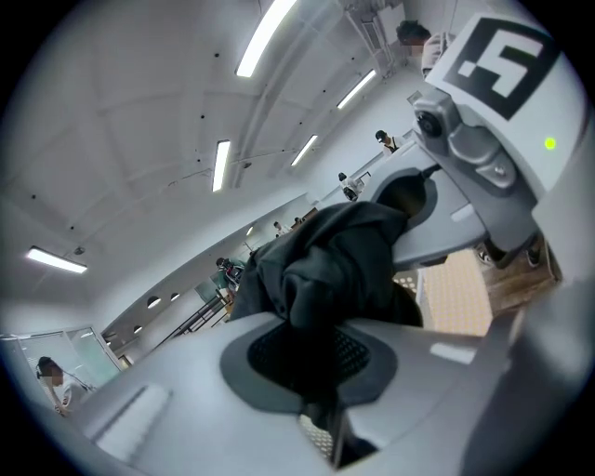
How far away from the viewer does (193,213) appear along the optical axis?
3192 millimetres

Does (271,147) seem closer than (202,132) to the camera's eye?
No

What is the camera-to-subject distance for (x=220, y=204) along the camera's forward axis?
12.157 ft

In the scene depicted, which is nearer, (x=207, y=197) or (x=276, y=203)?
(x=207, y=197)

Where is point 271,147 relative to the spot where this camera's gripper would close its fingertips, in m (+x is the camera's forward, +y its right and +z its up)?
(3.377, -0.804, 2.581)

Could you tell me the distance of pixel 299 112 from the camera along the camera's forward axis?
2779 millimetres

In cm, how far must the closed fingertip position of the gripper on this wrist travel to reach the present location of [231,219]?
418.5

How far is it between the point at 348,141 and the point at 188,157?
4410 millimetres

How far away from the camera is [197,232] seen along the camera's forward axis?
10.254 feet

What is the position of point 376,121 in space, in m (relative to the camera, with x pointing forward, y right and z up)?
(3.135, 2.268, 3.452)

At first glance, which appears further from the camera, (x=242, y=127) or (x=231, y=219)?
(x=231, y=219)

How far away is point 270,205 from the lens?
15.157ft

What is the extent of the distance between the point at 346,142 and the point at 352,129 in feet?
1.527

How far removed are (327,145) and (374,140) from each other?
1.522 metres

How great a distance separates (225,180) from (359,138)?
13.940 feet

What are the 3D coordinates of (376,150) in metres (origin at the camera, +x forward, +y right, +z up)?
(3.604, 2.363, 2.705)

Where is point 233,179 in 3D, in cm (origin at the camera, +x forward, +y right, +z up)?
(371.1, -195.0, 169.2)

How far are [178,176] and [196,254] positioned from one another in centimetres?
185.3

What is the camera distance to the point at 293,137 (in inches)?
140.27

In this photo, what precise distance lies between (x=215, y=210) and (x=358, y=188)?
4.101 meters

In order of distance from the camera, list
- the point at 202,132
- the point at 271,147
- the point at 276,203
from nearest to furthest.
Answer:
the point at 202,132, the point at 271,147, the point at 276,203

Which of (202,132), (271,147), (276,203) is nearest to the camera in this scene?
(202,132)

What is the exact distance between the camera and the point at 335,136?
3953 mm

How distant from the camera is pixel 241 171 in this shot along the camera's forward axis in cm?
353.9

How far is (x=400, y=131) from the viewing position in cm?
296.1
